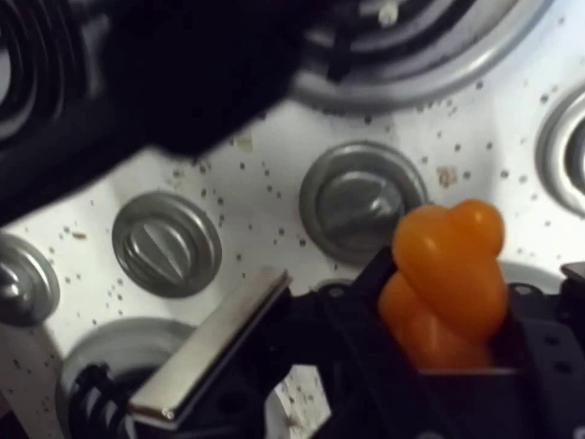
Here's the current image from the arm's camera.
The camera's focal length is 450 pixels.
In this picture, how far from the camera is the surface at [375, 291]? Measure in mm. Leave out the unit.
128
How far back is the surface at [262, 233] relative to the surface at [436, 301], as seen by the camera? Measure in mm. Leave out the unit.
106
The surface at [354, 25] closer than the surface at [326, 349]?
no
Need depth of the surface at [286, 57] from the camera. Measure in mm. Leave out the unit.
170
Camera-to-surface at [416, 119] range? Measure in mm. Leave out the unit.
175
